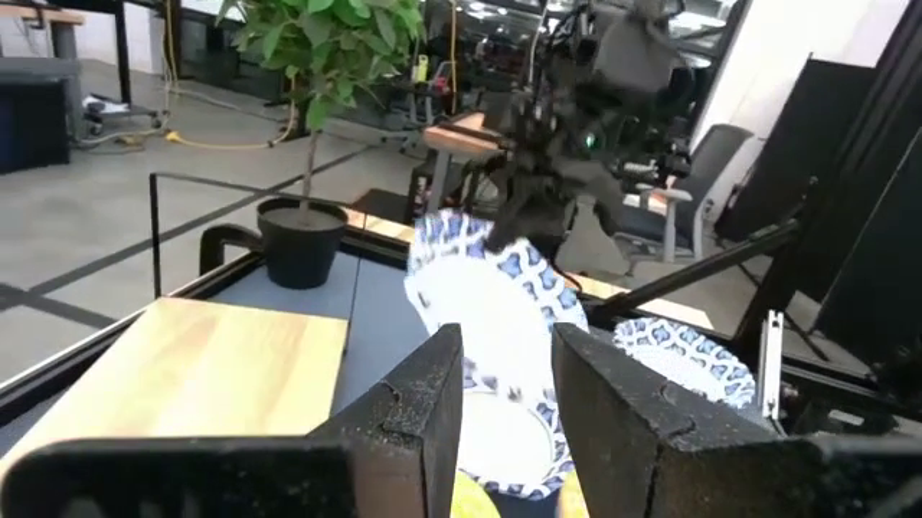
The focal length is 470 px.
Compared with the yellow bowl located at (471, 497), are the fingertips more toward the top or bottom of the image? Top
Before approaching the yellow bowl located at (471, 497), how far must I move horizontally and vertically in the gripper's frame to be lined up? Left by 0.006 m, then down by 0.224 m
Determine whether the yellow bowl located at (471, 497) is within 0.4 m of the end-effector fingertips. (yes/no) Yes
